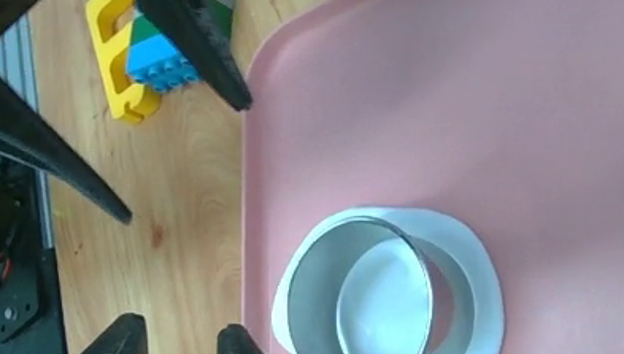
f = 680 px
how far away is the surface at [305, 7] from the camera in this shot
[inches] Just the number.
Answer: 15.6
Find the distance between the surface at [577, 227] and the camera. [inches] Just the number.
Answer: 10.5
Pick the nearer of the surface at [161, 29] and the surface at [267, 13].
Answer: surface at [161, 29]
